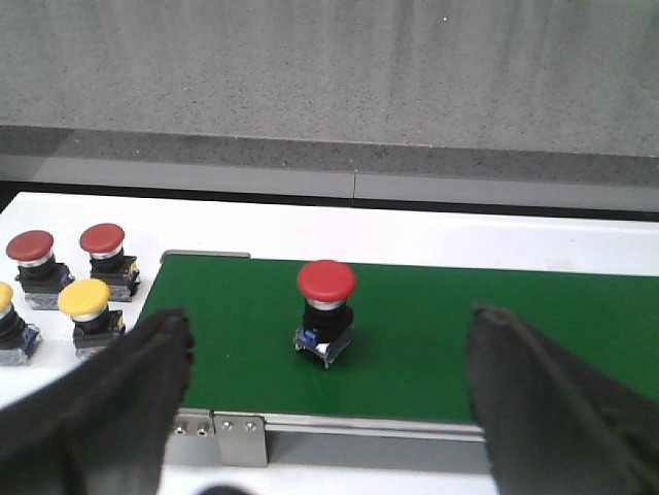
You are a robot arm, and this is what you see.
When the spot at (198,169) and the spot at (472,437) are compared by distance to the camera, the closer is the spot at (472,437).
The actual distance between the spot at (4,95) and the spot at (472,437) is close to 0.633 m.
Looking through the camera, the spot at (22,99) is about 0.607 m away.
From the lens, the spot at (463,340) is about 0.389 m away.
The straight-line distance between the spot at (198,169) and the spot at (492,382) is 0.540 m.
